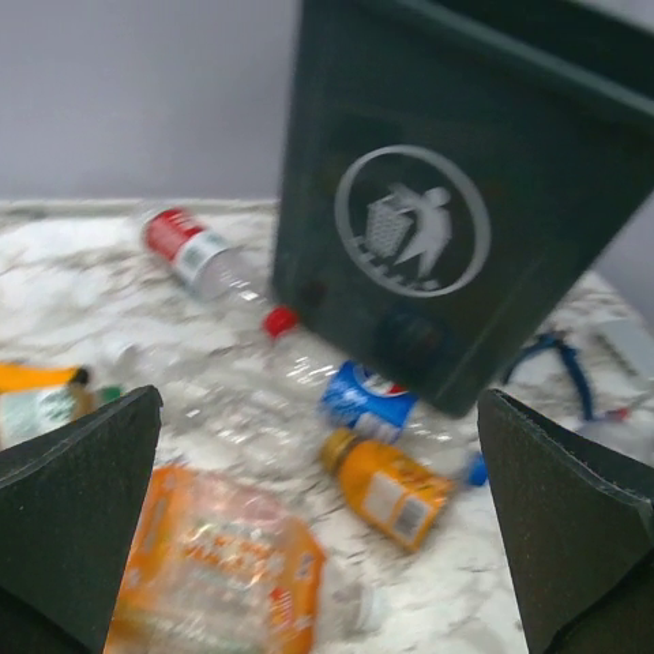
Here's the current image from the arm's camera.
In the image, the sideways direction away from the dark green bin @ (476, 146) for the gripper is left.
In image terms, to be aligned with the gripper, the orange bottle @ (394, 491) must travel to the left.
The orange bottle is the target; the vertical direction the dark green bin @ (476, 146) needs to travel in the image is down.
